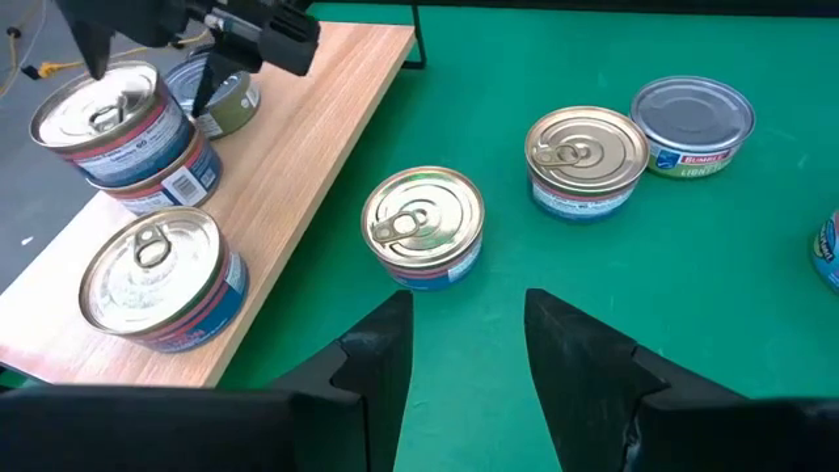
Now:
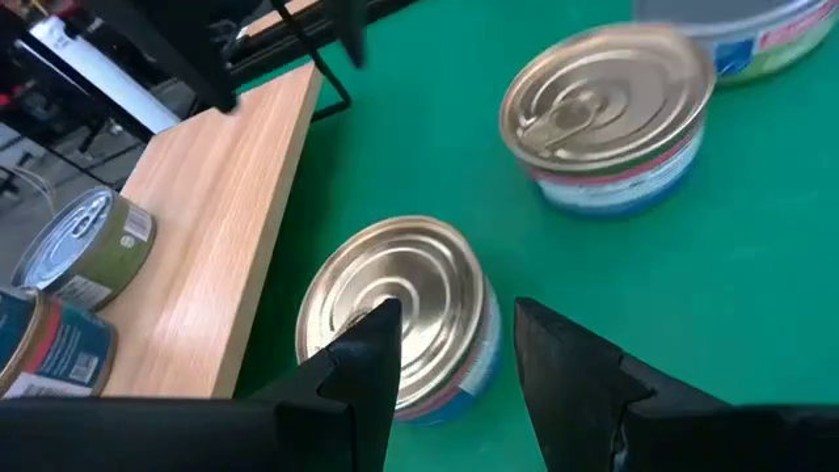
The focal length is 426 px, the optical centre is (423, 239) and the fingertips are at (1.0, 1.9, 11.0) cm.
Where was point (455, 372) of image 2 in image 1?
[449, 262]
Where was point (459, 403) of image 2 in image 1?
[440, 282]
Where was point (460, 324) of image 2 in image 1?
[461, 240]
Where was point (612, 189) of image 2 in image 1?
[569, 204]
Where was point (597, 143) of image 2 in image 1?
[572, 175]
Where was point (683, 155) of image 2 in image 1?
[615, 201]
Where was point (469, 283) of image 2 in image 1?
[474, 223]
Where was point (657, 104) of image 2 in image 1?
[613, 168]
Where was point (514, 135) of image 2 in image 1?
[531, 150]
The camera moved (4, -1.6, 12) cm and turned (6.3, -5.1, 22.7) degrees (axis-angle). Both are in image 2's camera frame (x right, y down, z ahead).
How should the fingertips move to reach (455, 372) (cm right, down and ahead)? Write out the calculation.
Match in image 1: (449, 262)
Lens distortion: small
With the camera's turn undone = (449, 262) rotated by (-6.3, 5.1, -22.7) degrees = (503, 289)
Shift in y = 289 − 372 = -83 px
Pixels from centre = 289 − 239 = 50 px
Depth = (focal length × move down − pixels from centre × move ahead) / shift = (426 × (-1.6) − 50 × 12) / (-83) = (-681.6 − 600) / (-83) = -1281.6 / (-83) = 15.4 cm
Right of the camera = (x − centre x) × depth / focal length = (455 − 423) × 15.4 / 426 = 1.2 cm
Down from the camera = (y − centre y) × depth / focal length = (372 − 239) × 15.4 / 426 = 4.8 cm
From the fingertips = (right, down, depth) − fingertips = (1.2, 4.8, 15.4) − (1.0, 1.9, 11.0) = (0.2, 2.9, 4.4) cm
Between the fingers? no
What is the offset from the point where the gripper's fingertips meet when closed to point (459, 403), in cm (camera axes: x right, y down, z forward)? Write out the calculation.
Match in image 1: (440, 282)
Lens distortion: small
With the camera's turn undone = (440, 282) rotated by (-6.3, 5.1, -22.7) degrees = (503, 312)
Shift in y = 312 − 403 = -91 px
Pixels from centre = 312 − 239 = 73 px
Depth = (focal length × move down − pixels from centre × move ahead) / shift = (426 × (-1.6) − 73 × 12) / (-91) = (-681.6 − 876) / (-91) = -1557.6 / (-91) = 17.1 cm
Right of the camera = (x − centre x) × depth / focal length = (459 − 423) × 17.1 / 426 = 1.4 cm
Down from the camera = (y − centre y) × depth / focal length = (403 − 239) × 17.1 / 426 = 6.6 cm
From the fingertips = (right, down, depth) − fingertips = (1.4, 6.6, 17.1) − (1.0, 1.9, 11.0) = (0.4, 4.7, 6.1) cm
Between the fingers? no
